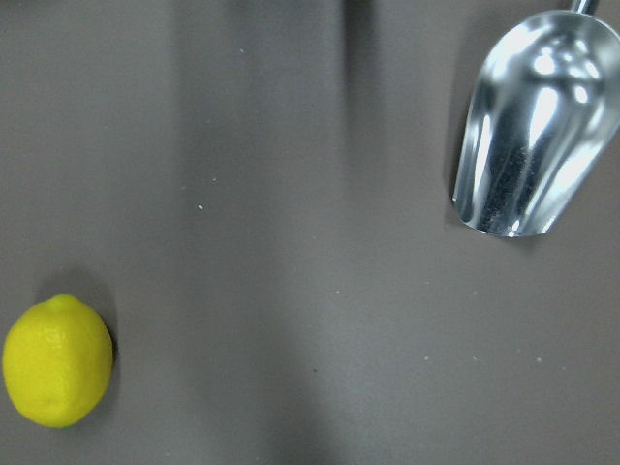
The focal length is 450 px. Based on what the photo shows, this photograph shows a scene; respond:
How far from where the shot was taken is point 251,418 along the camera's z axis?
34.3cm

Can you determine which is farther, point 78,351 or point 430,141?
point 430,141

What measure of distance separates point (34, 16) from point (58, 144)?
0.096 m

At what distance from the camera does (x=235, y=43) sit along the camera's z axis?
0.329 meters

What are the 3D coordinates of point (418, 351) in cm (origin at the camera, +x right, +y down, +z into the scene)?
(8.1, 9.0, 33.7)

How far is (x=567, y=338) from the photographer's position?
0.333 meters

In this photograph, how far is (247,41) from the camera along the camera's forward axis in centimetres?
32.9

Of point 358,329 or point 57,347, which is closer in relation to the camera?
point 57,347

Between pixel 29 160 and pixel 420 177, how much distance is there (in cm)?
29.4

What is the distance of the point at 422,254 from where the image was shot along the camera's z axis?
33.3cm

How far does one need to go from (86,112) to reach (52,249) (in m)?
0.107

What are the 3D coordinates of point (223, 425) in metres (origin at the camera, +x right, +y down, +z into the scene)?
(-0.068, 0.150, 0.344)

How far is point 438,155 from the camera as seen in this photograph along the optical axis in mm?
329

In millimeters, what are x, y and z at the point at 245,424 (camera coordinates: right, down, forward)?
(-50, 149, 344)

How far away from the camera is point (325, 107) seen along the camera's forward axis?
1.081 ft

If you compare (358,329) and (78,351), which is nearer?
(78,351)

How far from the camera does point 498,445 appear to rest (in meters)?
0.339

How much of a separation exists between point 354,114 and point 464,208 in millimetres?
105

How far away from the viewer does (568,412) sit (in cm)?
33.6

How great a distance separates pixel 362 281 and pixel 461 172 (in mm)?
105

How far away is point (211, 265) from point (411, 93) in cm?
19.5
